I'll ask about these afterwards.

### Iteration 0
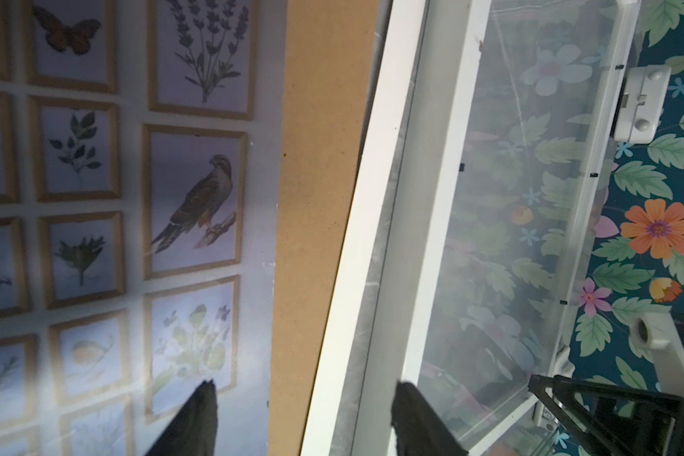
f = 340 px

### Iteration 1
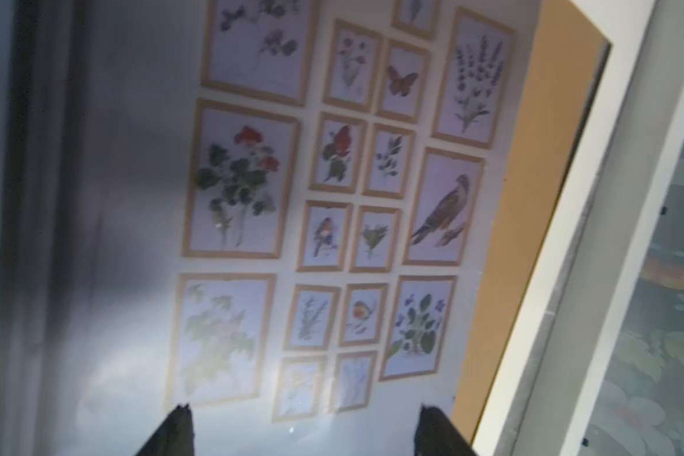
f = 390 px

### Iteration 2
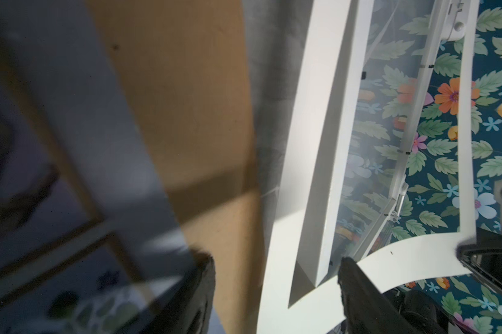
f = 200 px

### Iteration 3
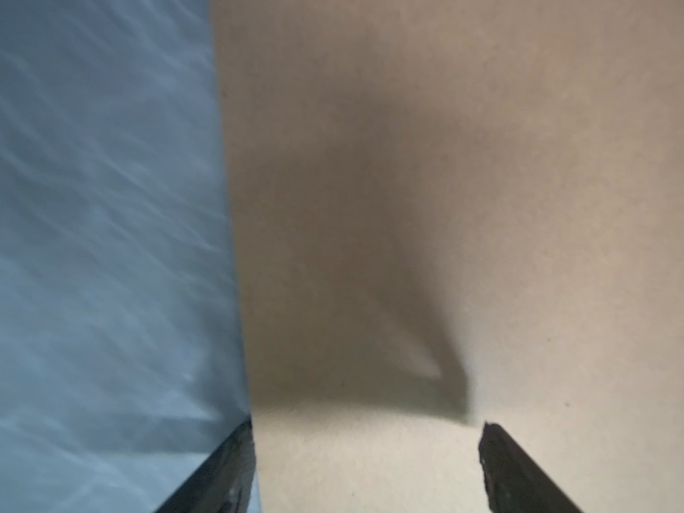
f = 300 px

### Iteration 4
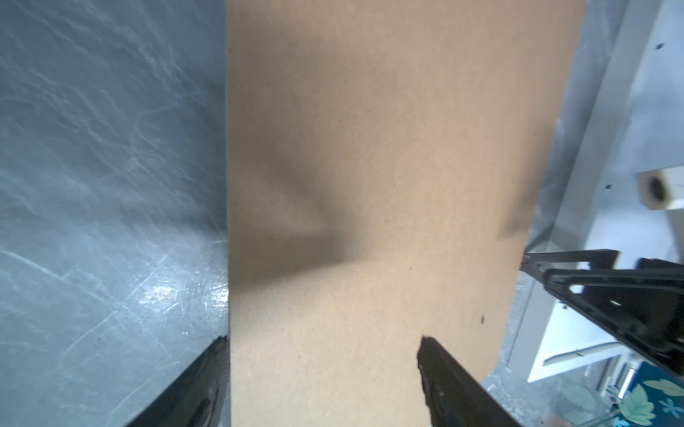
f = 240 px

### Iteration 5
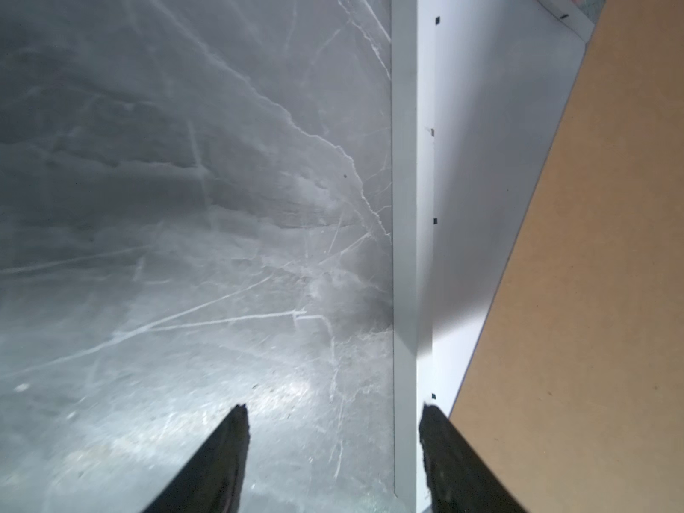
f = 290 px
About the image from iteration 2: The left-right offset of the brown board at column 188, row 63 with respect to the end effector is 2.9 centimetres to the left.
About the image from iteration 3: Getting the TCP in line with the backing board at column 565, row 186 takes 5.5 centimetres to the right and 7.0 centimetres up.
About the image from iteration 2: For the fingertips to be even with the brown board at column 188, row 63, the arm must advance 1.1 centimetres.
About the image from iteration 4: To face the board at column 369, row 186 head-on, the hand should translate 2.3 centimetres to the right and 4.5 centimetres up.
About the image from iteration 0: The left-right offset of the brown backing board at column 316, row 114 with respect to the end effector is 0.4 centimetres to the right.
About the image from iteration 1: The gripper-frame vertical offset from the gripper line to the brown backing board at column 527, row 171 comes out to 1.7 centimetres up.
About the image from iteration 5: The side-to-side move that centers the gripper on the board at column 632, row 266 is 13.8 centimetres to the right.
